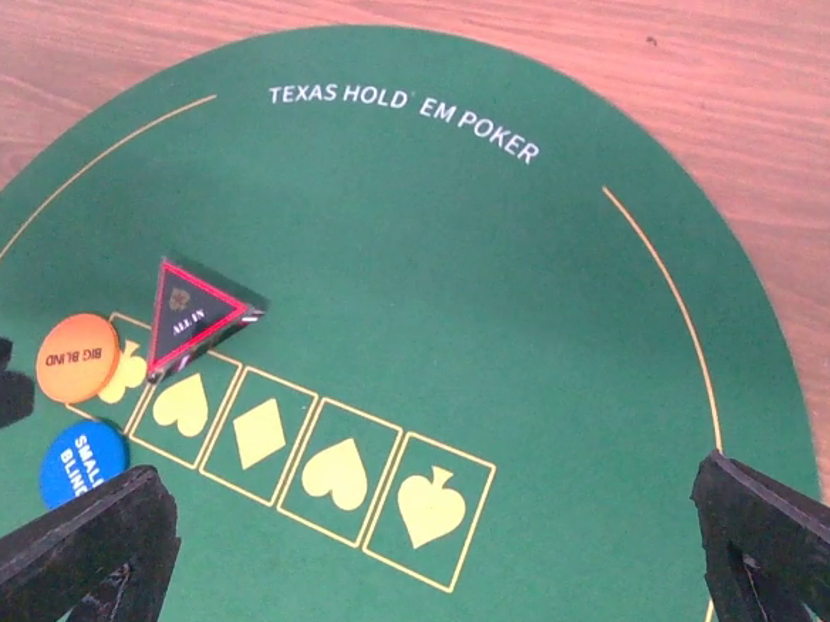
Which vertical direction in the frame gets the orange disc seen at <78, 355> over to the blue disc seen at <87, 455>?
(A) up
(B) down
B
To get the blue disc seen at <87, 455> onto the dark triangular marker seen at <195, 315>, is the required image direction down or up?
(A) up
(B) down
A
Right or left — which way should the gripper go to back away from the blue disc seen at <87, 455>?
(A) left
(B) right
B
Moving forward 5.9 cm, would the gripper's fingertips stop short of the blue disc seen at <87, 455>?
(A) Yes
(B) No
A
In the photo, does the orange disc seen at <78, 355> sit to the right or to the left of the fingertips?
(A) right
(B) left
B
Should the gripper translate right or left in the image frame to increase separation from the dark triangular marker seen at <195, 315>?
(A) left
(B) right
B
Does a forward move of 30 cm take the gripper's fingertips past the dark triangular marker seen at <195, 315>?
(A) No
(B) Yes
B
